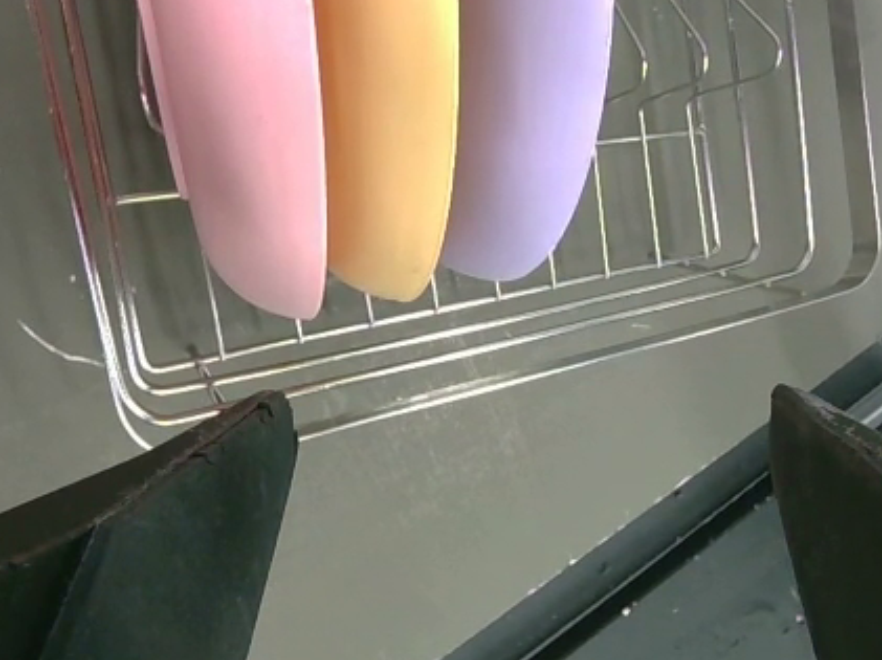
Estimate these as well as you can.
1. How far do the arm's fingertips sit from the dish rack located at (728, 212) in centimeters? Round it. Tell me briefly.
Distance is 34 centimetres.
